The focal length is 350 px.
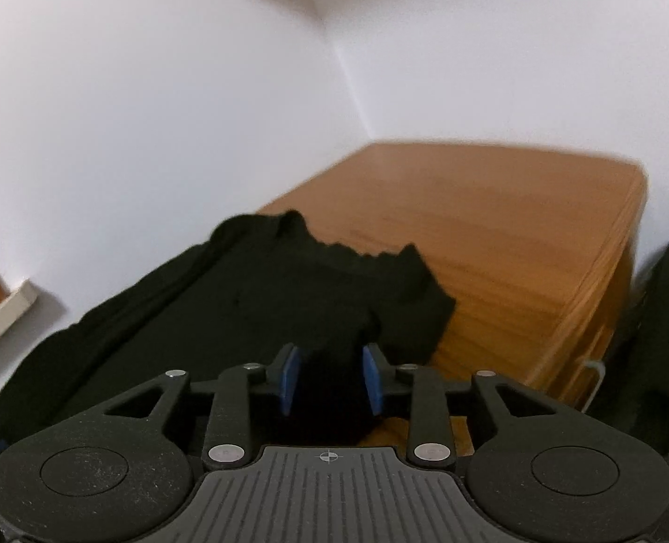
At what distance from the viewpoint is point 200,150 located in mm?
416

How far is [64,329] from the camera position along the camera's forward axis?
0.353m

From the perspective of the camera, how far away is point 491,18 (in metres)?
0.296

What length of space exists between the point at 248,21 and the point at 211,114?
0.493 ft

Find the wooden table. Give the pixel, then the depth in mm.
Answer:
(510, 217), 246 mm

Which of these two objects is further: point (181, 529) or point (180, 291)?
point (180, 291)

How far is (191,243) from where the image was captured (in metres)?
0.444

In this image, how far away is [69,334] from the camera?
1.115 ft

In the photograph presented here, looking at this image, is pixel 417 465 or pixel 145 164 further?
pixel 145 164

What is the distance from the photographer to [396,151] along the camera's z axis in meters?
0.477

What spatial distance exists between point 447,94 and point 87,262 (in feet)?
1.702

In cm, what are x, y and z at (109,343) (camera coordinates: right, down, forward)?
(-23.1, 7.4, 30.2)

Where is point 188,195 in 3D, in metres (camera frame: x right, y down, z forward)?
(-0.191, -0.101, 0.424)

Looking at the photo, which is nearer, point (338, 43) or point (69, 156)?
point (69, 156)

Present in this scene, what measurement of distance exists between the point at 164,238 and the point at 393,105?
373mm

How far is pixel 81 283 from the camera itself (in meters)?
0.370

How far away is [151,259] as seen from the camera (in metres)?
0.419

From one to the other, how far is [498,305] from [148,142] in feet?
1.373

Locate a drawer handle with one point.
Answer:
(598, 370)
